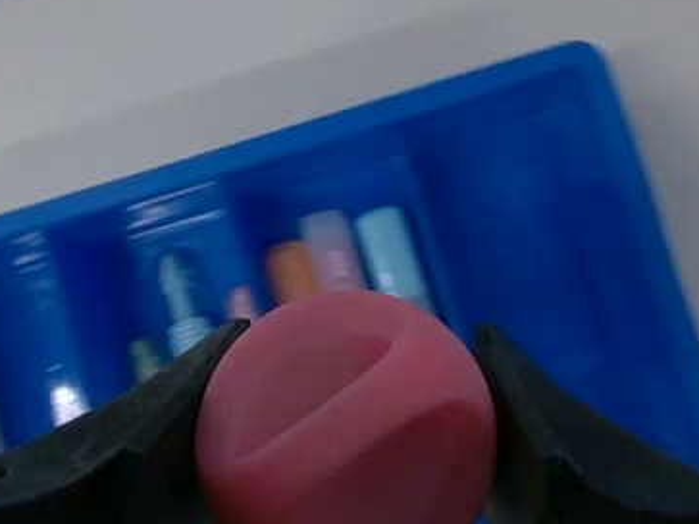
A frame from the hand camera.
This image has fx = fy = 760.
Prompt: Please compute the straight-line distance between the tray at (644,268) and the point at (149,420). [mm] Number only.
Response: 260

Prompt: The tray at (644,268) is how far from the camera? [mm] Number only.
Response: 308

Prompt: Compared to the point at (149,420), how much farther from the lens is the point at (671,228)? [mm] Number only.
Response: 289

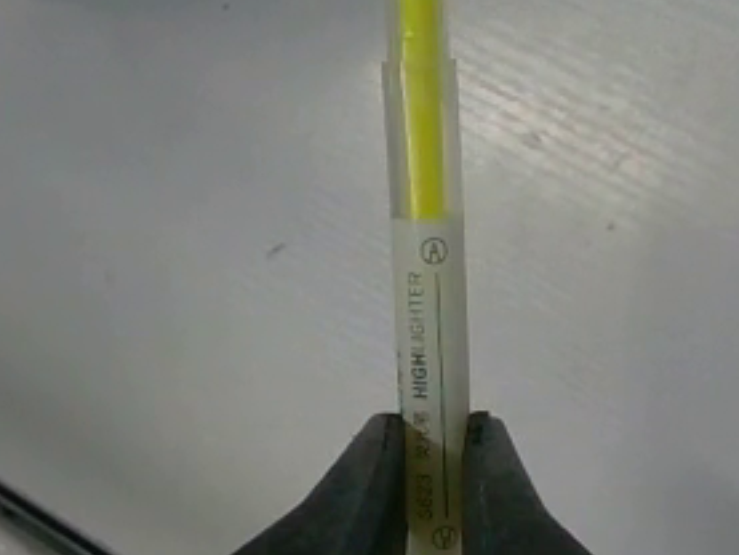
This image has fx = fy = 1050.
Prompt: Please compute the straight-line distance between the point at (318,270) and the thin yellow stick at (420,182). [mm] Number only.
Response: 174

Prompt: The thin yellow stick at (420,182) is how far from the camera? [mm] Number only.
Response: 139

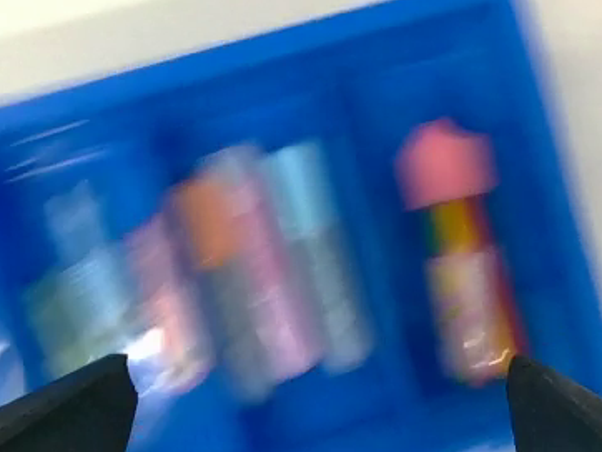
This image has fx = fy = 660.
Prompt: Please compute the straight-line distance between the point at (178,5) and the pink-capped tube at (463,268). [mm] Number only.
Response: 196

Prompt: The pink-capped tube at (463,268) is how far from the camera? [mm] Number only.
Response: 311

